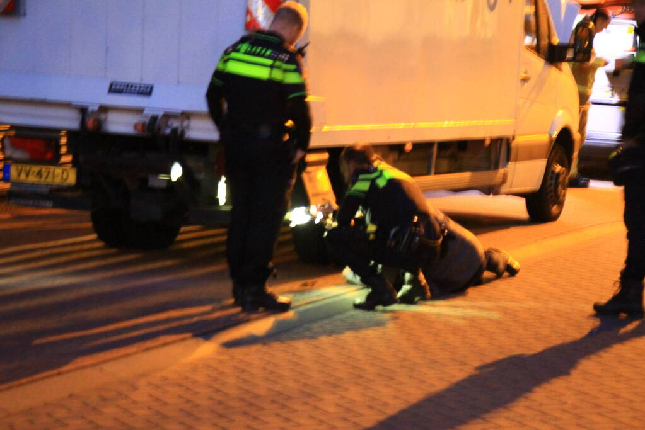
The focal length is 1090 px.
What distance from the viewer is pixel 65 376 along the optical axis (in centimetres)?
502

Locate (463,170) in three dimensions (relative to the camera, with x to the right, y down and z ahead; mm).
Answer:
(1288, -410, 10016)

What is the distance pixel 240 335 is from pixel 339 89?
2268 mm

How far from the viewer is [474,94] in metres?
9.39

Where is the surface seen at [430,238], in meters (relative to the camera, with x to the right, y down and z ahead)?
(0.66, 0.14, 6.70)

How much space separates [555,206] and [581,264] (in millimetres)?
2905

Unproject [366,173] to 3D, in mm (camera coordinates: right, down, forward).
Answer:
(266, -254, 6680)

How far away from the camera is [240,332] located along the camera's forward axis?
5992 mm

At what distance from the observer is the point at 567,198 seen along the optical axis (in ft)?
46.0

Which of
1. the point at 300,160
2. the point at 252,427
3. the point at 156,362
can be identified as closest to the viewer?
the point at 252,427

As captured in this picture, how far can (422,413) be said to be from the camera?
476cm

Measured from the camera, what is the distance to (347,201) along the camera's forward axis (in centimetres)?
671

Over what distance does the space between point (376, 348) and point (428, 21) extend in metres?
3.56

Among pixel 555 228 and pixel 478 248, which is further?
pixel 555 228

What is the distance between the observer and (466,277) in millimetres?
7297

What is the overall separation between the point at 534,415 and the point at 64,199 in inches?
162

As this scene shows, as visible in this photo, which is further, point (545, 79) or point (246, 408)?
point (545, 79)

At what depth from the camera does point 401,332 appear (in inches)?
243

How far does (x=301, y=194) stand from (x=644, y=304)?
235cm

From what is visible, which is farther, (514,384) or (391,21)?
(391,21)

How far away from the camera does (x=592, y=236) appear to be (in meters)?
10.3

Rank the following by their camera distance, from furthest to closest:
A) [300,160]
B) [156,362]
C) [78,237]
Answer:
[78,237], [300,160], [156,362]

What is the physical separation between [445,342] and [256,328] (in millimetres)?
1047
